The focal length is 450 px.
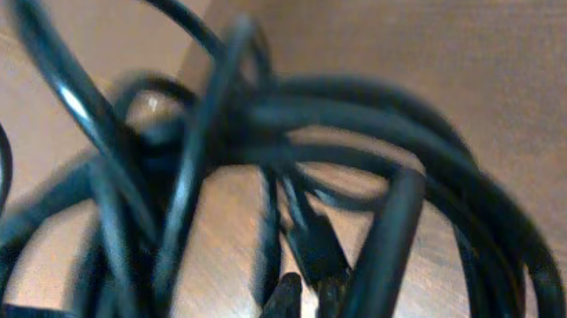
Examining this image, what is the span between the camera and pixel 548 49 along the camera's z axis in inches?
10.72

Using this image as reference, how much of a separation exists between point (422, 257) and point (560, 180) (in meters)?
0.10

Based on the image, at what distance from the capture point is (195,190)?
8.6 cm

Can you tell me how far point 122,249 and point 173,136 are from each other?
0.078 ft

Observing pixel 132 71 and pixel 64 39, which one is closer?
pixel 64 39

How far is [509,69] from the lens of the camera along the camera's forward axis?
289mm

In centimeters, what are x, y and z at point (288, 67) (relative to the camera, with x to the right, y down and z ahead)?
(0.6, -10.9, 52.9)

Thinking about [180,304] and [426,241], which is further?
[180,304]

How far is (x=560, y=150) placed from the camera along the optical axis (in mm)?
246

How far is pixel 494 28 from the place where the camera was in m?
0.31

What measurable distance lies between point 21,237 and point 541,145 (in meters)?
0.26

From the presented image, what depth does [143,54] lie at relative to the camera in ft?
2.67

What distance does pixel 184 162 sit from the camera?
85mm

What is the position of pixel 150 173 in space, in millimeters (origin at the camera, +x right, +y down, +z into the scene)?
(-26, 3, 89)

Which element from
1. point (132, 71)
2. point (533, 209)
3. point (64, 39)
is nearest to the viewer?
point (533, 209)

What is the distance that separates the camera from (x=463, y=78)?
1.041 ft

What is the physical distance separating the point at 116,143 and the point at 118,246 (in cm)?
2.0

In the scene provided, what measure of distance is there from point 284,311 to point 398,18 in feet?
1.22

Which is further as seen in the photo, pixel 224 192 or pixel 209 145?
pixel 224 192

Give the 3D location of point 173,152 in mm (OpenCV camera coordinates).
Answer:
(-21, -1, 88)

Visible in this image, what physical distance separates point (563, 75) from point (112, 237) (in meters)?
0.27

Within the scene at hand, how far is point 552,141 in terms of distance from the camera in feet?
0.82

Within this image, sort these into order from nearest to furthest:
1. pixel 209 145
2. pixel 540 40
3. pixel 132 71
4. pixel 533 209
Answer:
pixel 209 145, pixel 533 209, pixel 540 40, pixel 132 71
